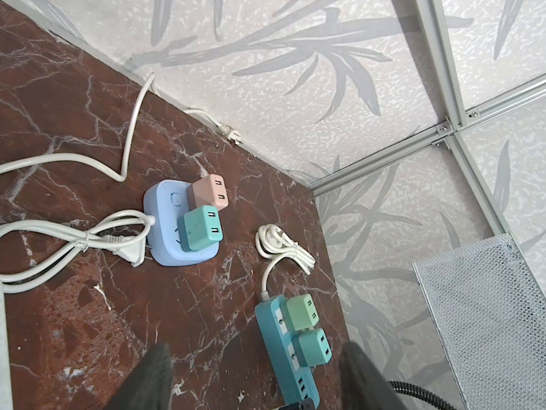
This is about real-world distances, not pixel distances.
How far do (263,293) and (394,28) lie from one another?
455 mm

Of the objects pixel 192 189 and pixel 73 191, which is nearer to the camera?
pixel 73 191

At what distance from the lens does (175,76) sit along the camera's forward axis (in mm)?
507

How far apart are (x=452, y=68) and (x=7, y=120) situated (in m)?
0.649

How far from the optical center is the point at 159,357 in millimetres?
87

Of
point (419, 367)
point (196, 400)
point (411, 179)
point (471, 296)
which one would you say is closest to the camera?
point (196, 400)

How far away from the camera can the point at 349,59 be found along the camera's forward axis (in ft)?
1.838

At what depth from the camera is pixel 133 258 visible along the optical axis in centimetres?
34.5

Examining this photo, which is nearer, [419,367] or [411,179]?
[419,367]

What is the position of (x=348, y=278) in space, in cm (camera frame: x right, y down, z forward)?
(19.2, 17.1, 86.2)

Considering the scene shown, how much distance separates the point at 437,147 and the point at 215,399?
713 mm

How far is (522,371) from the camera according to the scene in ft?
1.945

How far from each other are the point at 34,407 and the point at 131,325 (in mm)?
98

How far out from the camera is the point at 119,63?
0.459 m

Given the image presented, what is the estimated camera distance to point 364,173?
0.883 meters

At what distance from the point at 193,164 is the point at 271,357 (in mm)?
297

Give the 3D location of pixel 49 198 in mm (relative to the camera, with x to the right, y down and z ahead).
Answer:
(-216, -7, 302)

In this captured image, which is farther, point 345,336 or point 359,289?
point 359,289

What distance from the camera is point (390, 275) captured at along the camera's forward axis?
2.660ft

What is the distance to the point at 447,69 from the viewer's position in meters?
0.570

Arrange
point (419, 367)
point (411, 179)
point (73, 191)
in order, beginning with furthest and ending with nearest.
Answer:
point (411, 179) > point (419, 367) > point (73, 191)

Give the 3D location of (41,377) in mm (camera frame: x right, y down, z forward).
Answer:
(-182, 126, 256)

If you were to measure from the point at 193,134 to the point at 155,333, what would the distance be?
0.295 m
